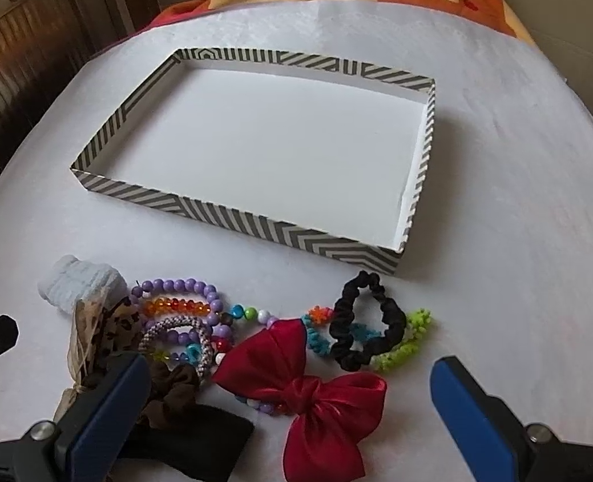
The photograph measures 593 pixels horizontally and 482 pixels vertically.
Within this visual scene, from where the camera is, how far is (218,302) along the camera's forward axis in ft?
0.767

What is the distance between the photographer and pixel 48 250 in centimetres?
28.9

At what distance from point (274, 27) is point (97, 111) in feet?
0.914

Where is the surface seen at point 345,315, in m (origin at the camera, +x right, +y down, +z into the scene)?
(0.031, 0.047, 0.217)

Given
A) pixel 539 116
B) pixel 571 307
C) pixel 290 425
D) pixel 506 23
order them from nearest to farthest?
pixel 290 425
pixel 571 307
pixel 539 116
pixel 506 23

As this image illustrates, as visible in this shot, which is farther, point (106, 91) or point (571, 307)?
point (106, 91)

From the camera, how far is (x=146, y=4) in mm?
690

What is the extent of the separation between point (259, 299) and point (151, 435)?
122 mm

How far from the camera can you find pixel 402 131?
0.345m

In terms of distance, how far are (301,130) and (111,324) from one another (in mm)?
258

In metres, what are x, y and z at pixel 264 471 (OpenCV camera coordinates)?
(-0.019, 0.143, 0.183)

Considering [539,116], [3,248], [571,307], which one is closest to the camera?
[571,307]

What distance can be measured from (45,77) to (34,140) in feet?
0.757

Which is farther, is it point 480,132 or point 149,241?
point 480,132

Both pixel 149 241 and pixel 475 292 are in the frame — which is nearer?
pixel 475 292

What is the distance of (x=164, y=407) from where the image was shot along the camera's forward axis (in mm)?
168

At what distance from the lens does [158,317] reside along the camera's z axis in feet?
0.804

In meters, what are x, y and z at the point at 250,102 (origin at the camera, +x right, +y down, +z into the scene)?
(-0.053, -0.163, 0.385)

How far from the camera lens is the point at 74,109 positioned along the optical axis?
433 millimetres

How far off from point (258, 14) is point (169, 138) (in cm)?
24.7

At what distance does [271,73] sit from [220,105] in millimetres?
81

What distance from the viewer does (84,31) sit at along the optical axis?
56.9 centimetres

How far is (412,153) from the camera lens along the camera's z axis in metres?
0.321
